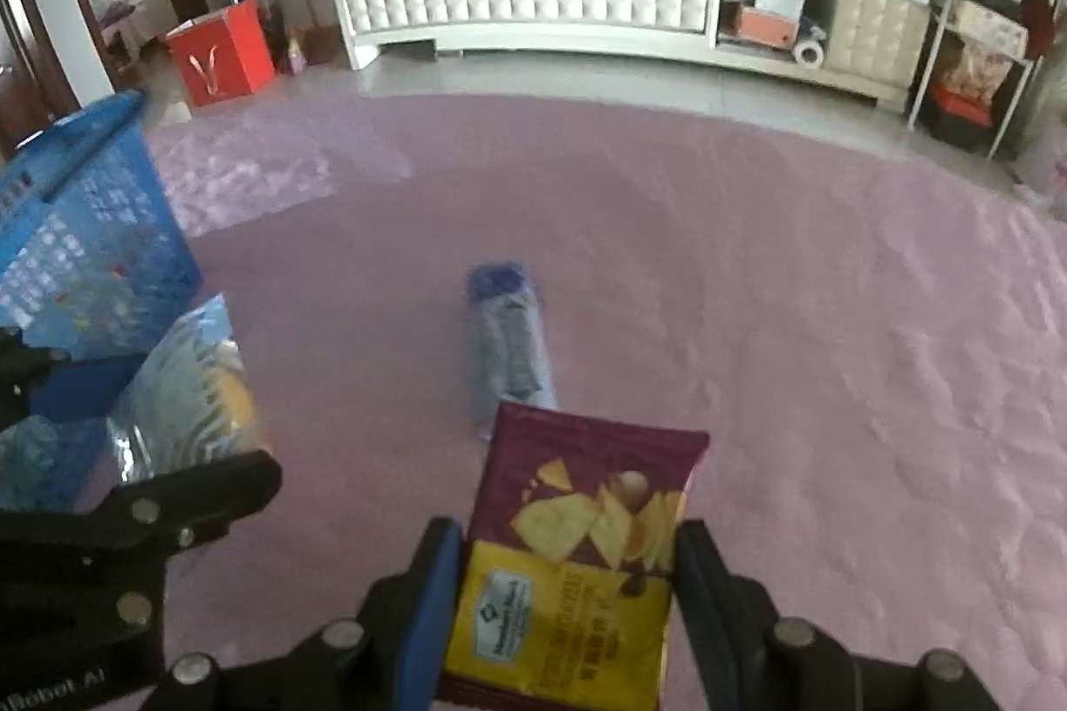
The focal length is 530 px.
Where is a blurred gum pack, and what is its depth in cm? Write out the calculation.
Location: (509, 343)
Edges: (467, 355), (546, 341)
Span in the image = √((546 − 467)² + (355 − 341)²) = 80 px
Physical span ≈ 3.2 cm
Depth = focal length × physical span / span in the image = 530 × 3.2 / 80 = 21.2 cm
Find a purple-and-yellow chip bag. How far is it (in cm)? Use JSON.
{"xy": [578, 570], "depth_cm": 11.0}
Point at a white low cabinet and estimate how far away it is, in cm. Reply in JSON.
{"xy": [609, 7], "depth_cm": 115.0}
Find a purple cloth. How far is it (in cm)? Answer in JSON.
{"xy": [871, 369], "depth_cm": 21.5}
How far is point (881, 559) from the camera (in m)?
0.170
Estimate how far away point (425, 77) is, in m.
1.314
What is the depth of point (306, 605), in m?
0.171
